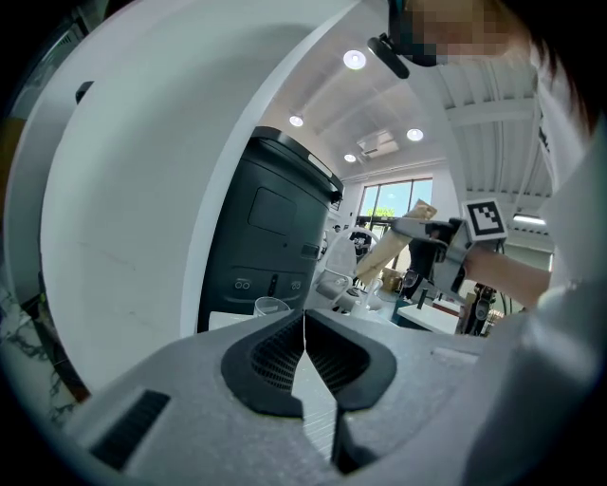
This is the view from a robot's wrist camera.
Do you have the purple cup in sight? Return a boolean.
false
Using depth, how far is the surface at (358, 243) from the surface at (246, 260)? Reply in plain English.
9.6 feet
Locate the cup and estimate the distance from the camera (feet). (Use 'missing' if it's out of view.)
(273, 305), 1.1 feet
